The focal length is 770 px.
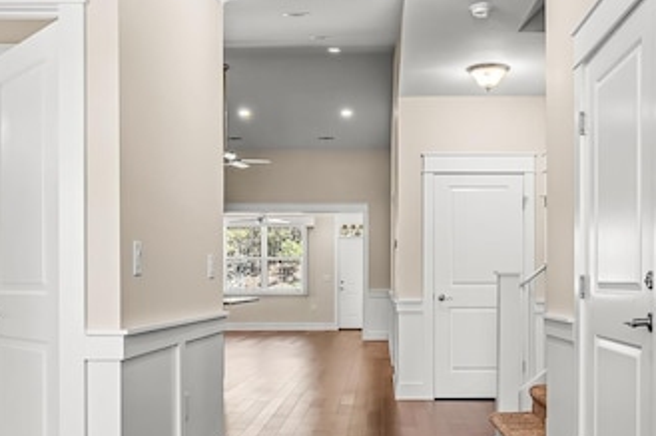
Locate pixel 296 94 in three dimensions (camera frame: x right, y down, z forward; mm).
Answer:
(-397, -1579, 10284)

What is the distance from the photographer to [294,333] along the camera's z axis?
14.4m

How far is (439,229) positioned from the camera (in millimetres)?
6647

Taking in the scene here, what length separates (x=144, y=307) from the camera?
293 centimetres

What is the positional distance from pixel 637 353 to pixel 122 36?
6.83ft

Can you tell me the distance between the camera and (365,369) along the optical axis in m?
8.74

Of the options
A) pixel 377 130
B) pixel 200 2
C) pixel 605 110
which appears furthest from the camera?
pixel 377 130

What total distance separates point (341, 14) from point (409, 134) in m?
1.18

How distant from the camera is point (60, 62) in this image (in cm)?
279

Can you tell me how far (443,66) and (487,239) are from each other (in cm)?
157

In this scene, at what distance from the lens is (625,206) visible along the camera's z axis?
9.04 feet

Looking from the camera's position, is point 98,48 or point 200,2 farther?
point 200,2

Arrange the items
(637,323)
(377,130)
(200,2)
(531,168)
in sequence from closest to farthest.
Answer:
(637,323) → (200,2) → (531,168) → (377,130)

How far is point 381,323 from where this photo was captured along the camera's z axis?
12.8m

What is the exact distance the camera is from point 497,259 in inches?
260

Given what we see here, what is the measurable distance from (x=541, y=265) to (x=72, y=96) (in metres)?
4.55

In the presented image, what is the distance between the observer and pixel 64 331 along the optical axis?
2681 millimetres

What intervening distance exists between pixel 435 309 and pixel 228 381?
2.44m

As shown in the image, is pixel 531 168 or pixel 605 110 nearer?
pixel 605 110

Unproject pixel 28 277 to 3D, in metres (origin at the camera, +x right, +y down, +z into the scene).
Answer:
(-1.13, 0.23, 3.00)

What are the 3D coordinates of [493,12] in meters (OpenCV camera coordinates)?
(1.01, -1.23, 4.77)

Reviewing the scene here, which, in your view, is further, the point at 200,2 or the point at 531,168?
the point at 531,168

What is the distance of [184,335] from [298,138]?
30.0 ft
